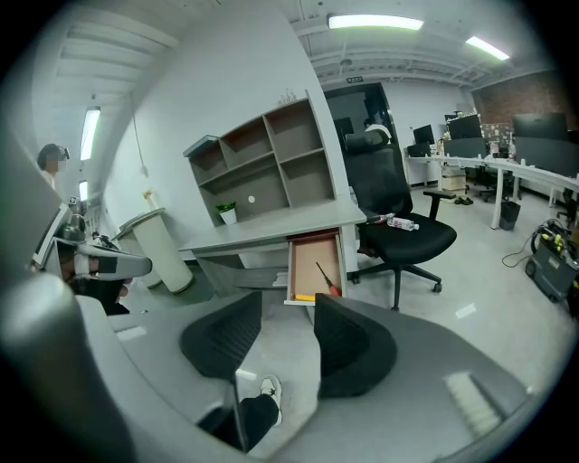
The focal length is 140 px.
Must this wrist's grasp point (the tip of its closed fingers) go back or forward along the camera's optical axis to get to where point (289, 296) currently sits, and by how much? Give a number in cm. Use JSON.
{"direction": "forward", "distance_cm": 34.3}

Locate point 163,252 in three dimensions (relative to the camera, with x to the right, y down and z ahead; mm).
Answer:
(-1078, 216, 935)

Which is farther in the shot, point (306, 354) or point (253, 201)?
point (253, 201)

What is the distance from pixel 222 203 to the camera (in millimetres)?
1020

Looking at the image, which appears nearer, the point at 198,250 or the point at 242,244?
the point at 242,244

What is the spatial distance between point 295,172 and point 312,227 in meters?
0.492

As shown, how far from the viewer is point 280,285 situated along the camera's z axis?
0.860 m

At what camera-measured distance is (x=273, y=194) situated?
0.905 meters

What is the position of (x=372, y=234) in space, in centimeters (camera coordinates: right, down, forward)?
(51.9, 4.3, 77.0)

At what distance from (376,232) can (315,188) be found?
1.571 feet

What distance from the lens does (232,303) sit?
0.070 m

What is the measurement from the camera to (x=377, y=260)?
3.542 feet

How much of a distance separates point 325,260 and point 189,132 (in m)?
1.337

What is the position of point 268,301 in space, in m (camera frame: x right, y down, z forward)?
(-0.171, 0.637, 1.094)

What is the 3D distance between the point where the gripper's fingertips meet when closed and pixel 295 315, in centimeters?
99.2

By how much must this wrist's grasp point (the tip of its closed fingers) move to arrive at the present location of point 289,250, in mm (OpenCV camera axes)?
(14, 39, 430)

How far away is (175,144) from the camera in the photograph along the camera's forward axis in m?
0.898

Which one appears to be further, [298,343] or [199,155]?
[199,155]

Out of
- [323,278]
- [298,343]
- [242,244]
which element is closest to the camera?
[323,278]

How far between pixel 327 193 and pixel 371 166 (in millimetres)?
468

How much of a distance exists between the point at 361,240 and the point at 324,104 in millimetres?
869

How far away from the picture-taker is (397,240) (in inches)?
24.92

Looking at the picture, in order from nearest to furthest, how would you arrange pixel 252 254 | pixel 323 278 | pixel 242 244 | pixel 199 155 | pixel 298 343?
pixel 323 278 < pixel 242 244 < pixel 298 343 < pixel 199 155 < pixel 252 254

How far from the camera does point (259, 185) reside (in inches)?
35.50

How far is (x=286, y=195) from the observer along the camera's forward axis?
34.95 inches

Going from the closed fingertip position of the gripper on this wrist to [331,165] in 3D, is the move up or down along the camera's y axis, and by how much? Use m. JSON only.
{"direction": "up", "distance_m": 0.419}

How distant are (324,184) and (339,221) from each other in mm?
436
